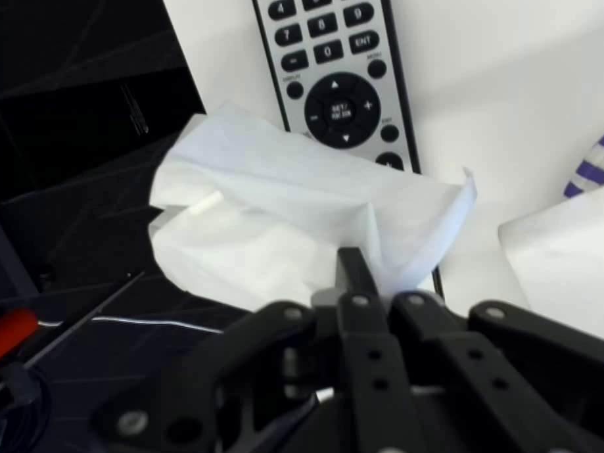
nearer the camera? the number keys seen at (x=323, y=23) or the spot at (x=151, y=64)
the number keys seen at (x=323, y=23)
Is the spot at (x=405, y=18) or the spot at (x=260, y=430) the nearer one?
the spot at (x=260, y=430)
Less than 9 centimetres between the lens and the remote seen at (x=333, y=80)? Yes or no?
no
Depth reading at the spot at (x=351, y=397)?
8.6 centimetres
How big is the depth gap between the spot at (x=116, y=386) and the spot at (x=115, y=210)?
24.6 centimetres
